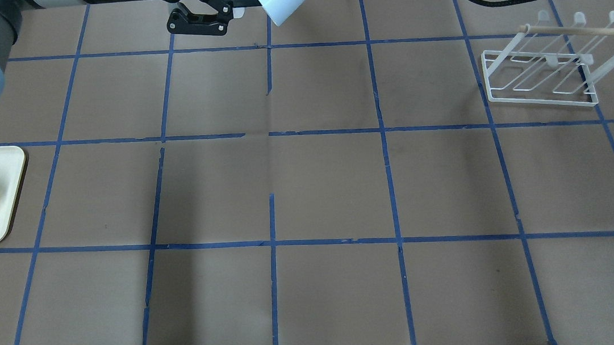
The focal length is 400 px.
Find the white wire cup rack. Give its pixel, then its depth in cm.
(562, 70), 89.0 cm
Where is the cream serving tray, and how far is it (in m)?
(1, 168), 0.879 m
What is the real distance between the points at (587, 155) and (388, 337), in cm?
56.8
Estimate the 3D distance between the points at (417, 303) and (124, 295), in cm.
54.9
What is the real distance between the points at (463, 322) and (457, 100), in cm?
46.3
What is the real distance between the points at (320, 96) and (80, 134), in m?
0.558
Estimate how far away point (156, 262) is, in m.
0.782
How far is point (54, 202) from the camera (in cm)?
84.3
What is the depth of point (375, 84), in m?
0.919
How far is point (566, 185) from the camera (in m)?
0.802
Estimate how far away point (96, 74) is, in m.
0.981
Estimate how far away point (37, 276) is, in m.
0.782
